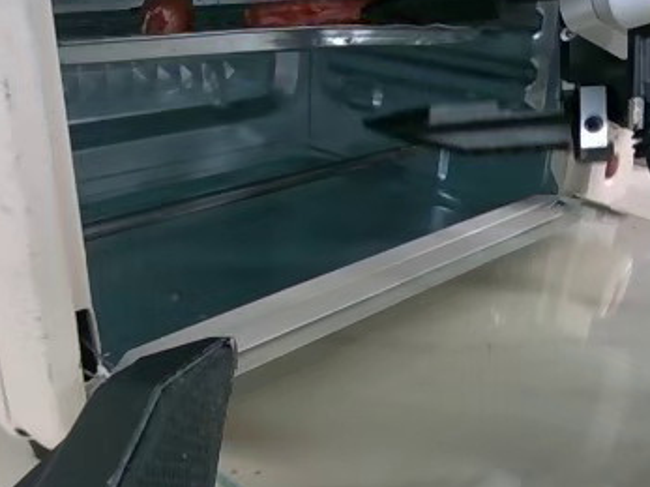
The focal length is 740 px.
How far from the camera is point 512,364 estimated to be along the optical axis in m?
0.291

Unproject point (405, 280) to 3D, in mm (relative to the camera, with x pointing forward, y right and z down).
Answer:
(260, 29, 13)

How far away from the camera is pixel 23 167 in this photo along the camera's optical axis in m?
0.168

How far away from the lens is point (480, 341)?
30.6 cm

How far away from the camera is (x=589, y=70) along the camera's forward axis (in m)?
0.220

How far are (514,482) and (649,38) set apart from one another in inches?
5.60

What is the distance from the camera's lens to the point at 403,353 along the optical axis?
29.8 cm

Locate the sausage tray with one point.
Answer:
[287, 40]

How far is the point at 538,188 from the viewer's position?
0.377 m

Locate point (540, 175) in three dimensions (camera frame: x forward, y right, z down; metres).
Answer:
(0.378, 0.111, -0.035)

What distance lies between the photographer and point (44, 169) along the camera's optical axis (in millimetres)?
170

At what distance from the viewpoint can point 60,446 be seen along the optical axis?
0.231 ft

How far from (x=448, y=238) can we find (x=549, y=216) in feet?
0.290
